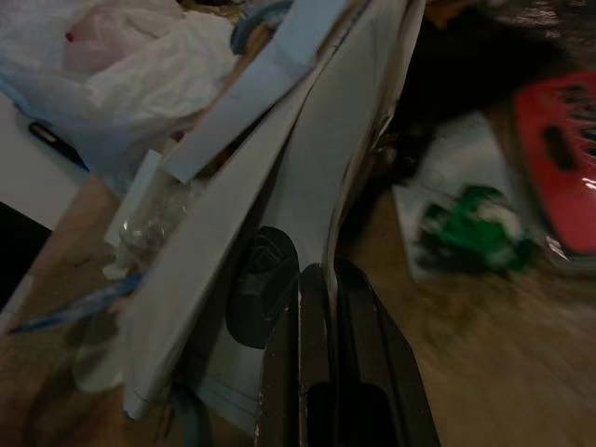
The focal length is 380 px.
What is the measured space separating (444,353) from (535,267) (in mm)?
47

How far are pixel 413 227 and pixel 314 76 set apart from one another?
9.1 cm

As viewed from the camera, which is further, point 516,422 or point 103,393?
point 103,393

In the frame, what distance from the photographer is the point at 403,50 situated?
11.4cm

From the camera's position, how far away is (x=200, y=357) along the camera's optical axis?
135 mm

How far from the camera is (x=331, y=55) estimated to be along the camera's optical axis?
119 mm

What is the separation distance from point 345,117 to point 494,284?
0.299ft

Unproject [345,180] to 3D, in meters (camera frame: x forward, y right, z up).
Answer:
(0.115, 0.013, 0.011)

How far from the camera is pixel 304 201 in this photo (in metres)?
0.121

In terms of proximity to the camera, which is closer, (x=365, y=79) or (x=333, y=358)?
(x=333, y=358)

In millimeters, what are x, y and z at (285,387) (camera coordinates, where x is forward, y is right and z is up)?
(67, -3, -30)

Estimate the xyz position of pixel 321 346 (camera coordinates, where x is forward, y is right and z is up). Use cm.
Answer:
(7.2, 0.4, -2.5)

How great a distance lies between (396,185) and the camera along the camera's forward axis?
0.196 m

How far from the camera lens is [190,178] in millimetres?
167

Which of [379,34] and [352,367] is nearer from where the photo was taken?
[352,367]

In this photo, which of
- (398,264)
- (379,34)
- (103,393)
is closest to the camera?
(379,34)

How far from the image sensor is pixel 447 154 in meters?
0.186

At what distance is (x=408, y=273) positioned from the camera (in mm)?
170

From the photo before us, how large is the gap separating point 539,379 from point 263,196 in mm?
112

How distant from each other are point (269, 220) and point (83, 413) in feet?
0.692

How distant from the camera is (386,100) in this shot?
0.384 ft

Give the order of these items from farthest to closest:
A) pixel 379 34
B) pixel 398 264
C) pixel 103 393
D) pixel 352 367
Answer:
pixel 103 393
pixel 398 264
pixel 379 34
pixel 352 367

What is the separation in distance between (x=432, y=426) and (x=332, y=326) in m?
0.026
